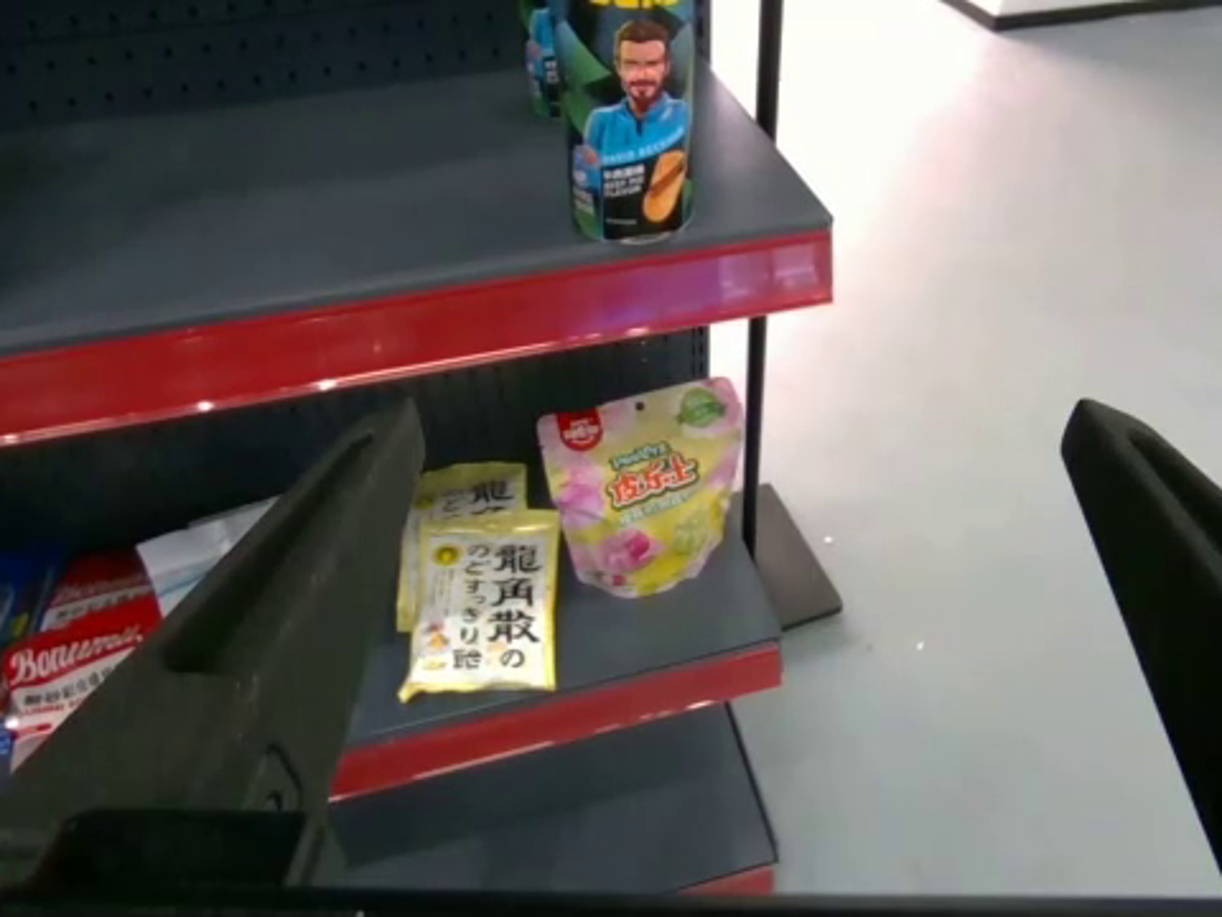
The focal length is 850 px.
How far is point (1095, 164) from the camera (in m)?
2.501
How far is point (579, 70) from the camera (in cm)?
40.0
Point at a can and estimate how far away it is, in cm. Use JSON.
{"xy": [622, 39], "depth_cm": 38.3}
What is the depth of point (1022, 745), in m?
1.270
